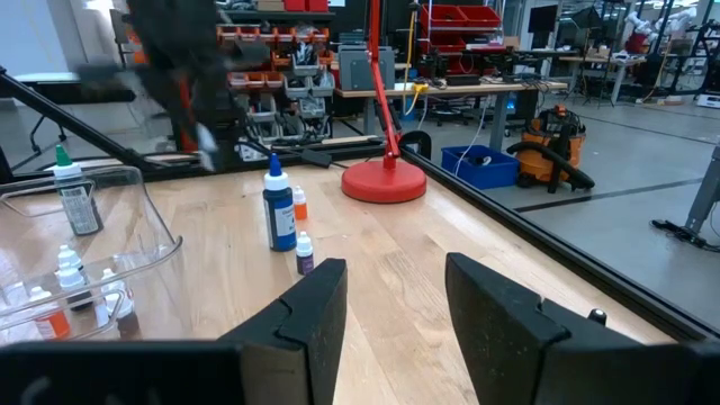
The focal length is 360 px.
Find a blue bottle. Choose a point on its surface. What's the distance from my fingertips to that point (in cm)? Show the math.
Where the fingertips would meet: at (397, 265), depth ≈ 10.9 cm
Blue bottle: at (280, 207), depth ≈ 43.3 cm
Forward = object depth - fingertip depth = 43.3 - 10.9 = 32.4 cm
Right of the fingertips ≈ -10.8 cm
Down from the fingertips ≈ -1.3 cm
Total distance = √(forward² + right² + down²) = √(32.4² + (-10.8)² + (-1.3)²) = 34.2 cm
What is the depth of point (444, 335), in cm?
33.1
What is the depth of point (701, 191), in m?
2.090
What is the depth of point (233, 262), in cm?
43.9
